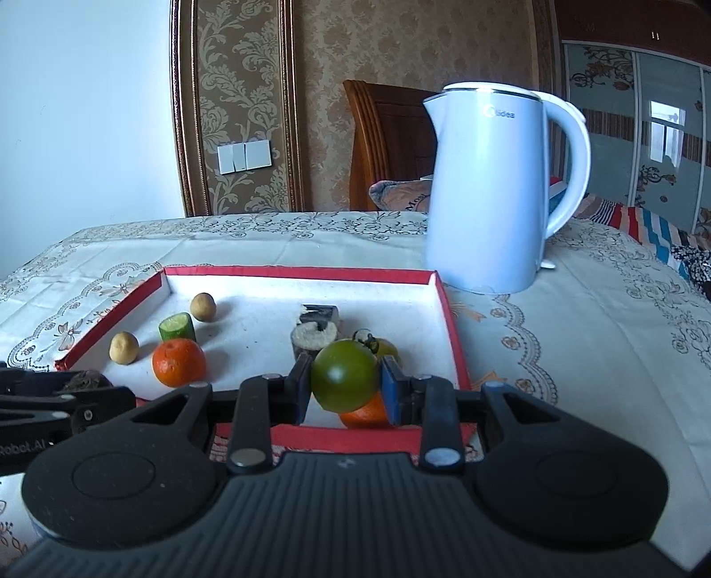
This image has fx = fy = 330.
am i right that the spot at pixel (504, 427) is further from camera than the green tomato at (345, 376)
Yes or no? no
Seen from the camera, which is farther off, the spot at pixel (307, 336) or the spot at pixel (184, 489)? the spot at pixel (307, 336)
What distance is the spot at pixel (313, 376) from the camera at? Report lengths in cm. Roughly is fine. approx. 13 centimeters
Tell me the distance between the camera and the spot at pixel (329, 375). Report lengths in cm. Roughly is fine. approx. 13 centimeters
Please determine whether the spot at pixel (261, 435) is closer to the camera than the spot at pixel (213, 52). Yes or no? yes
Any idea how far the spot at pixel (307, 336) is from the green tomato at (345, 376)? Report lengths in cm. Roughly is fine. approx. 12 centimeters
I want to know how far the spot at pixel (329, 375) is from the spot at pixel (184, 489). Report lengths in cm. Roughly is fine. approx. 9 centimeters
The spot at pixel (504, 427) and the spot at pixel (213, 52): distance? Report lengths in cm. Roughly is fine. approx. 111 centimeters
